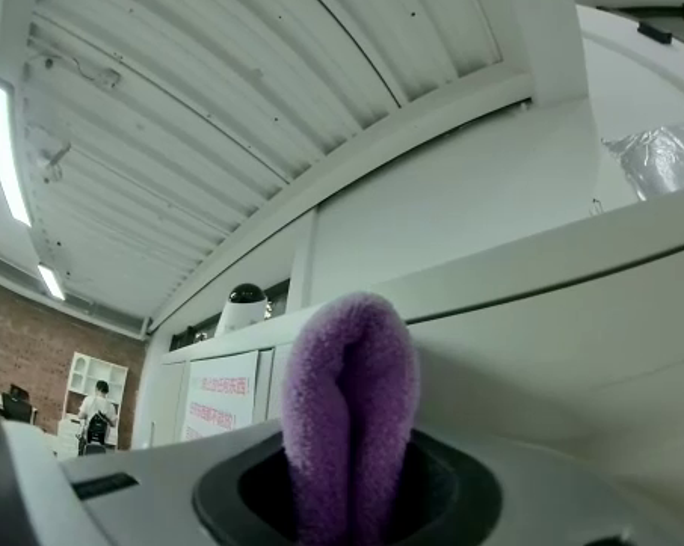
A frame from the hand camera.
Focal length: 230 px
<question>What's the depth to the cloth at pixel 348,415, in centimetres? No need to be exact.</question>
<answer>7 centimetres</answer>
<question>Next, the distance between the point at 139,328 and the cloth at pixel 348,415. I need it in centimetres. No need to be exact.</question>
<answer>509 centimetres</answer>
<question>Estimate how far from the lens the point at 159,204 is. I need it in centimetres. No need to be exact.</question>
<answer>138 centimetres</answer>
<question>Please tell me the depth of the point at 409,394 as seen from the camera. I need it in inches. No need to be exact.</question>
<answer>3 inches</answer>
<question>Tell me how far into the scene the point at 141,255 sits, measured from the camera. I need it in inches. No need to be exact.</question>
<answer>74 inches</answer>
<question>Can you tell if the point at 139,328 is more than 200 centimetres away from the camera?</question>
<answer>yes</answer>
